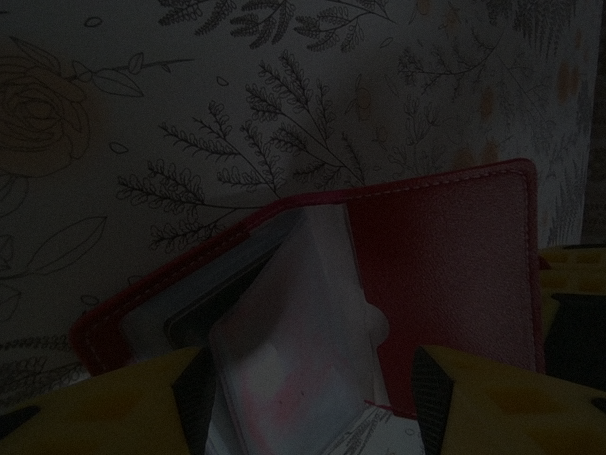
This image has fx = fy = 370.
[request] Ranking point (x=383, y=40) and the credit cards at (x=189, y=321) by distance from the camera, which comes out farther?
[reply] point (x=383, y=40)
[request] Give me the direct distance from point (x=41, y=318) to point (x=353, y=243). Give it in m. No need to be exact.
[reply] 0.09
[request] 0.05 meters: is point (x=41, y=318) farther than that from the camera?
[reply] Yes
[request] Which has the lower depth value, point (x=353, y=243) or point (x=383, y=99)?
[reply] point (x=353, y=243)
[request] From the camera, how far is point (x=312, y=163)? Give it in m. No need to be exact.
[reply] 0.14
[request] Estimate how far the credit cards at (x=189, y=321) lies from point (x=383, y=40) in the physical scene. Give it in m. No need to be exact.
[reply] 0.14
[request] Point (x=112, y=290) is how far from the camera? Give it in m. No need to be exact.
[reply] 0.10
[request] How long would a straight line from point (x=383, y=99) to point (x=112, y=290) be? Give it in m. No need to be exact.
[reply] 0.13
